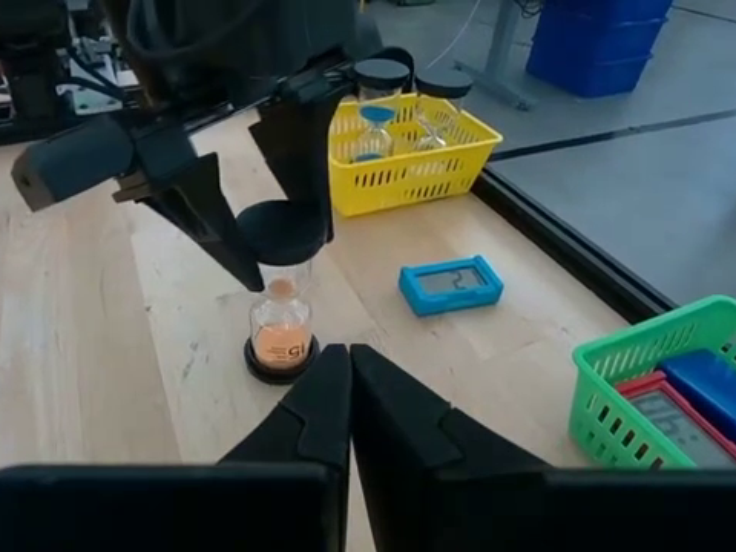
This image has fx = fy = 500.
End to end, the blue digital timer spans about 2.6 inches.
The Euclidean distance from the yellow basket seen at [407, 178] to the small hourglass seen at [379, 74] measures 3.4 inches.
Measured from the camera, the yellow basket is 16.1 inches away.
